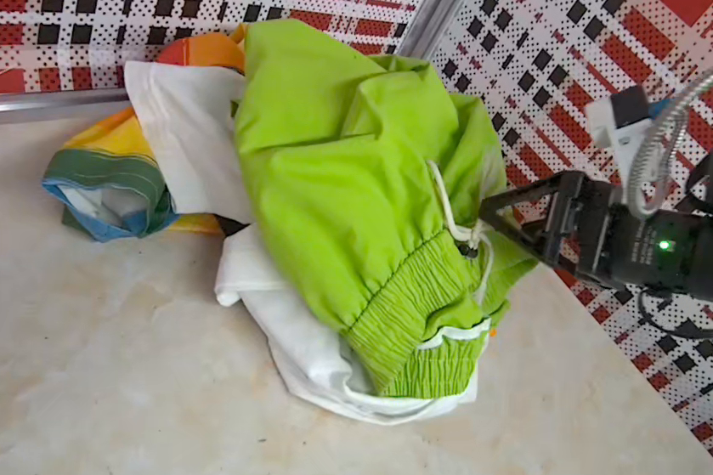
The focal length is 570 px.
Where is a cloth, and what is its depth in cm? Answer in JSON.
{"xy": [178, 98], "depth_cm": 48.0}
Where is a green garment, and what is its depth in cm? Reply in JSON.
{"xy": [348, 119], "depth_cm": 43.1}
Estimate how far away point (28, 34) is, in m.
0.522
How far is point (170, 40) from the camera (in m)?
0.626
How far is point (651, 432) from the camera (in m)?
0.670
